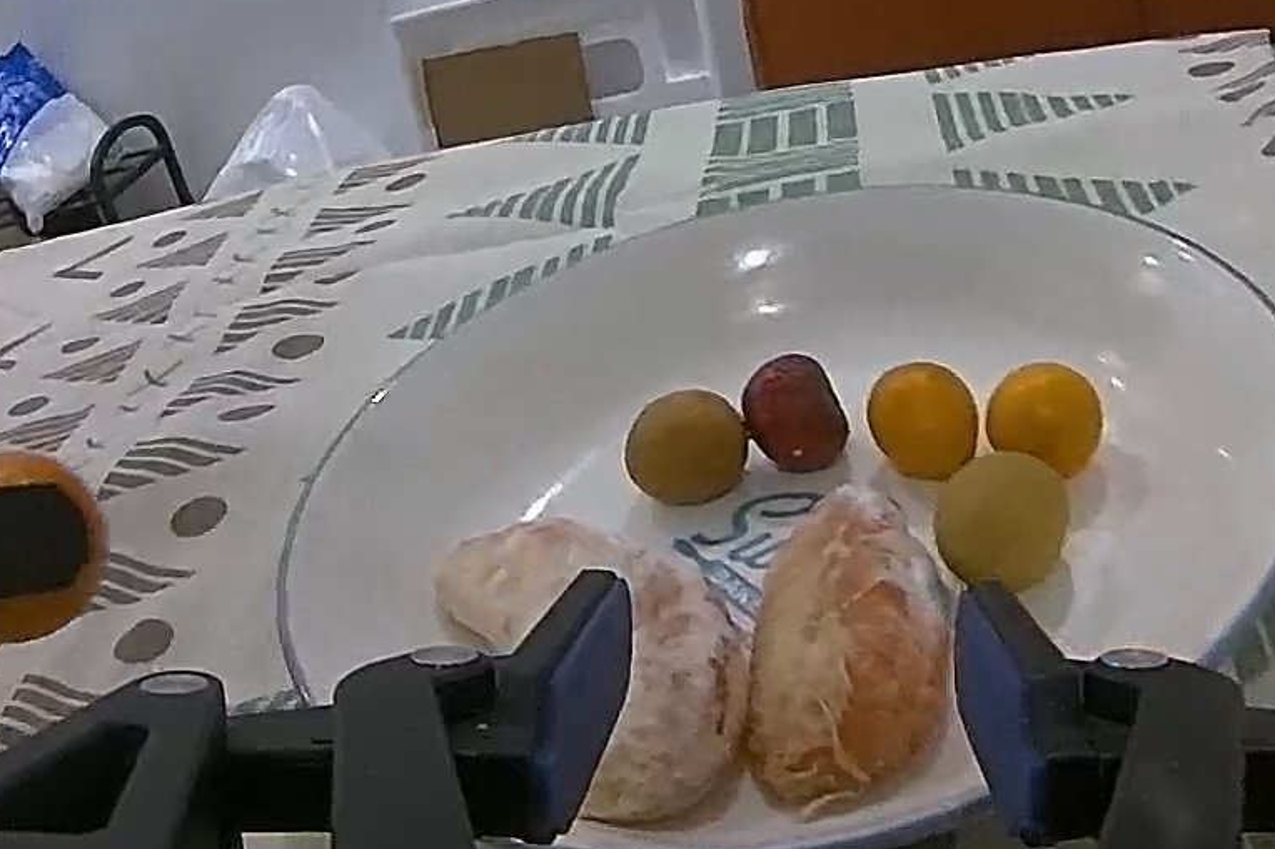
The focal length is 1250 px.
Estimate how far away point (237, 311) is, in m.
0.43
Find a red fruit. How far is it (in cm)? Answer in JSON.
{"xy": [793, 411], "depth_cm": 27.3}
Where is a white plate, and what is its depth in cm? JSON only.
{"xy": [504, 426], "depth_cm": 29.3}
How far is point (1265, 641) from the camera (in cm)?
21.3
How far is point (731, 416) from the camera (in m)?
0.28
